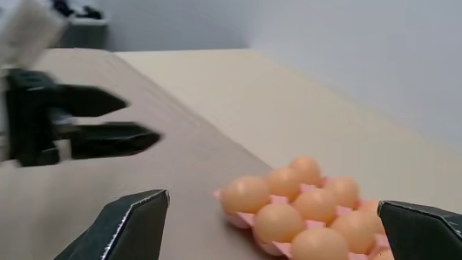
Operator: width of the pale orange egg at column 277, row 222?
Robot: roughly 4.4 centimeters
